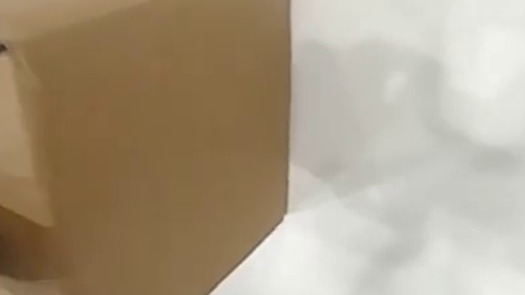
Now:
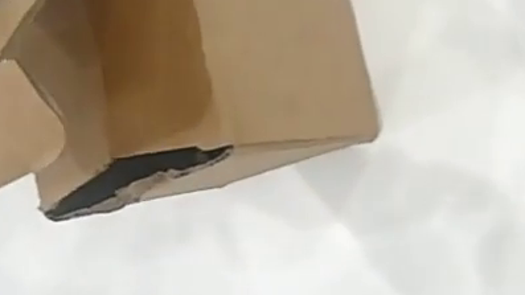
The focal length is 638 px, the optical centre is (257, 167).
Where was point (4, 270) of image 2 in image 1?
out of view
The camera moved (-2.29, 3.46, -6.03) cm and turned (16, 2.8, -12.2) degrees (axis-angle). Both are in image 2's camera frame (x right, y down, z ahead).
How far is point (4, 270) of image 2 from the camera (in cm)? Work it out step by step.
Match in image 1: out of view, so can't triangulate
Depth by eye ~ 35.2 cm
